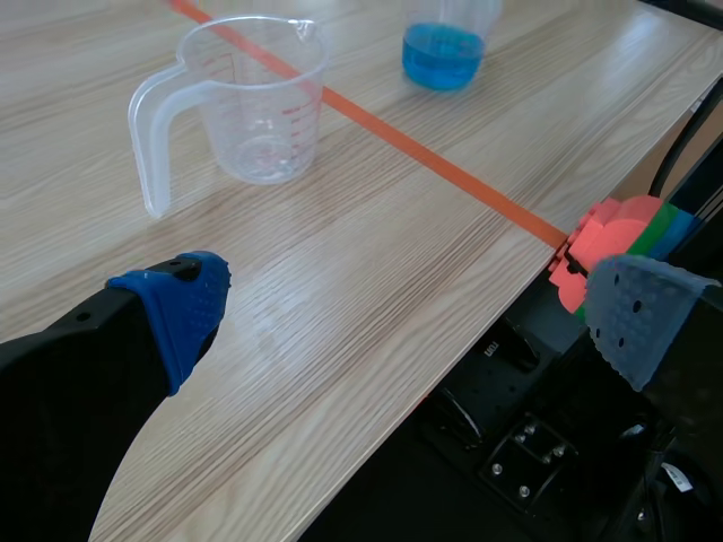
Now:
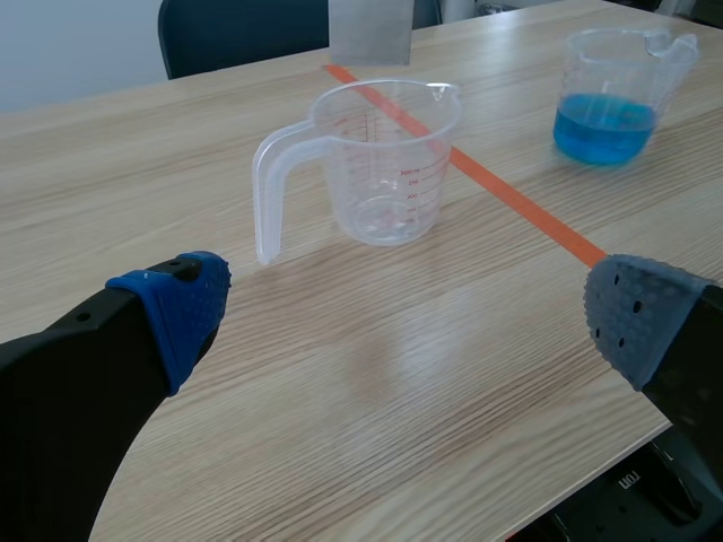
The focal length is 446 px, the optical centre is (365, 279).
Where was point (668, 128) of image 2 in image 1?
[491, 53]
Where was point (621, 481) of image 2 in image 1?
[486, 351]
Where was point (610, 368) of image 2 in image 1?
[475, 259]
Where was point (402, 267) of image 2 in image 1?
[293, 201]
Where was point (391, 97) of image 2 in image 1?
[255, 35]
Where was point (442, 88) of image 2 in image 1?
[305, 25]
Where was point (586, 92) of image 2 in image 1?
[427, 23]
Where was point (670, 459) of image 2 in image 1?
[517, 326]
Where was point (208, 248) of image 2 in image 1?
[86, 210]
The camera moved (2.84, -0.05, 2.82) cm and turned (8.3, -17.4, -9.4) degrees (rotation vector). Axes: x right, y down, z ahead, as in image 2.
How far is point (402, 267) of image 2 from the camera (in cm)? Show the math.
In image 1: (293, 201)
Lens distortion: small
Without the rotation = (293, 201) rotated by (-8.3, 17.4, 9.4) degrees = (437, 267)
Shift in x = 437 − 402 = 35 px
Pixels from centre = 437 − 365 = 72 px
Depth = (focal length × move right − pixels from centre × move ahead) ÷ shift = (446 × 2.84 − 72 × 2.82) ÷ 35 = (1266.64 − 203.04) ÷ 35 = 1063.6 ÷ 35 = 30.4 cm
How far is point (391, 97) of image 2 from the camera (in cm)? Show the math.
In image 1: (255, 35)
Lens distortion: small
Without the rotation = (255, 35) rotated by (-8.3, 17.4, 9.4) degrees = (428, 114)
Shift in x = 428 − 391 = 37 px
Pixels from centre = 428 − 365 = 63 px
Depth = (focal length × move right − pixels from centre × move ahead) ÷ shift = (446 × 2.84 − 63 × 2.82) ÷ 37 = (1266.64 − 177.66) ÷ 37 = 1088.98 ÷ 37 = 29.4 cm
